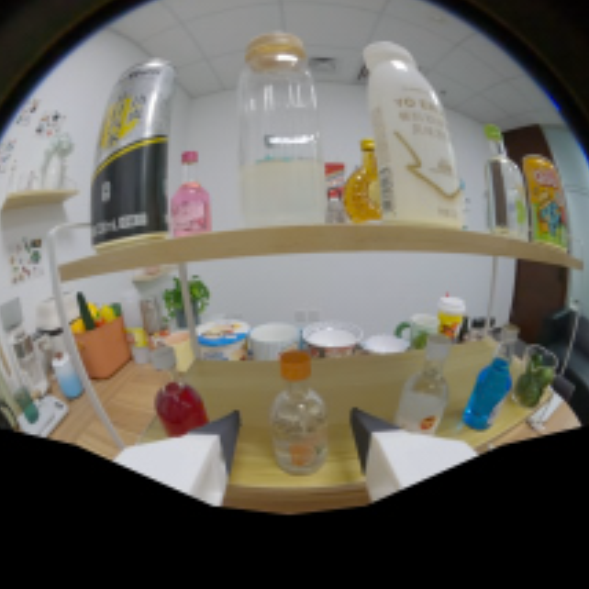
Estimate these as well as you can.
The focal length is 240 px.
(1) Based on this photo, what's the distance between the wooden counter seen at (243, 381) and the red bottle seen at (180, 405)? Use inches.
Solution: 5.5
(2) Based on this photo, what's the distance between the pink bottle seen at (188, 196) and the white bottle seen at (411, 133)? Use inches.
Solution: 7.8
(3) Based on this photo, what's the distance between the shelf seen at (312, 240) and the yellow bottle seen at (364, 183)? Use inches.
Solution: 6.2
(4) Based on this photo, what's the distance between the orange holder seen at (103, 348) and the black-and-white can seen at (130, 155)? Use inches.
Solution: 24.0
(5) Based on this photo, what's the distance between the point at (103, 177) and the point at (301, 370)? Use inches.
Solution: 6.3
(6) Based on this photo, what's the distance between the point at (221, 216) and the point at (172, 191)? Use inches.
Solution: 18.8
